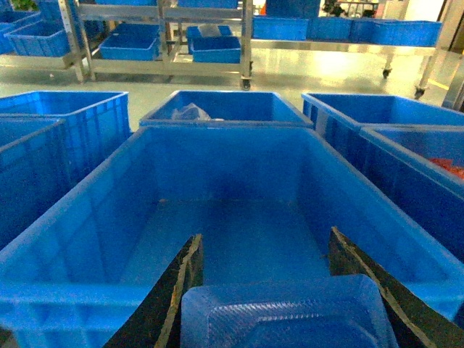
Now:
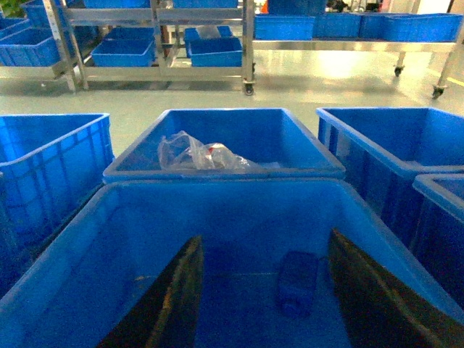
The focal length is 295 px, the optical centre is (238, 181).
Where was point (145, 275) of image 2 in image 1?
[165, 199]
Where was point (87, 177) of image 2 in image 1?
[111, 140]
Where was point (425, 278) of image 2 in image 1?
[344, 162]
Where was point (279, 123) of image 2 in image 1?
[270, 103]
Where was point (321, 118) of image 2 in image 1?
[305, 100]
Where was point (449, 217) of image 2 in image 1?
[377, 149]
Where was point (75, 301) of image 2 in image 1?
[130, 187]
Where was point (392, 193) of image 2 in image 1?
[349, 145]
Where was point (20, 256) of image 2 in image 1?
[71, 185]
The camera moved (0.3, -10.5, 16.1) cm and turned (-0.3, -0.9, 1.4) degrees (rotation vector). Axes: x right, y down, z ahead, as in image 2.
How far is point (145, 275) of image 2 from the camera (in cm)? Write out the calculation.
In image 1: (165, 199)
Lens distortion: small
Corrected for the turn = (165, 199) rotated by (0.3, 0.9, -1.4) degrees = (170, 199)
Parallax in y = 199 − 275 = -76 px
Pixels from centre = 199 − 181 = 18 px
Depth = (focal length × move down − pixels from centre × move ahead) / parallax = (295 × (-10.5) − 18 × 16.1) / (-76) = (-3097.5 − 289.8) / (-76) = -3387.3 / (-76) = 44.6 cm
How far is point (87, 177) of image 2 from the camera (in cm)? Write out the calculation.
In image 1: (111, 140)
Lens distortion: small
Corrected for the turn = (111, 140) rotated by (0.3, 0.9, -1.4) degrees = (115, 142)
Parallax in y = 142 − 177 = -35 px
Pixels from centre = 142 − 181 = -39 px
Depth = (focal length × move down − pixels from centre × move ahead) / parallax = (295 × (-10.5) − (-39) × 16.1) / (-35) = (-3097.5 − (-627.9)) / (-35) = -2469.6 / (-35) = 70.6 cm
